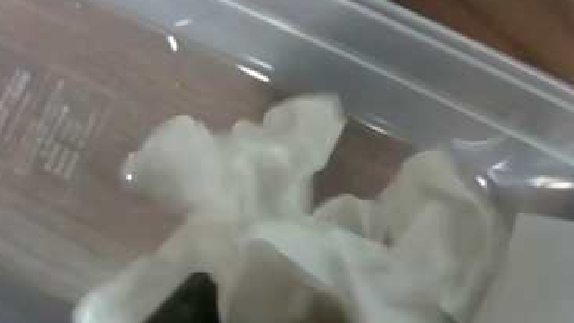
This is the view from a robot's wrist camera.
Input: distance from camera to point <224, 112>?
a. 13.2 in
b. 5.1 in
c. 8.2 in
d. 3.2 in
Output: c. 8.2 in
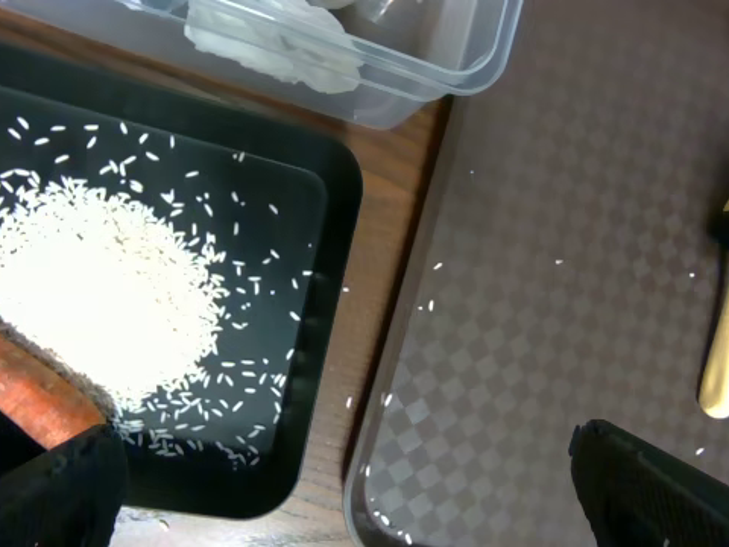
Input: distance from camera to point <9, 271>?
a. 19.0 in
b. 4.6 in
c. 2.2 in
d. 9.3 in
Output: d. 9.3 in
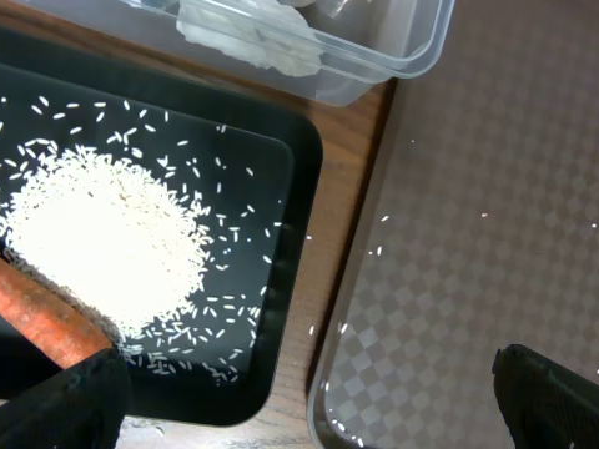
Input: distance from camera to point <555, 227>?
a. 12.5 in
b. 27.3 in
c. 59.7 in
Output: a. 12.5 in
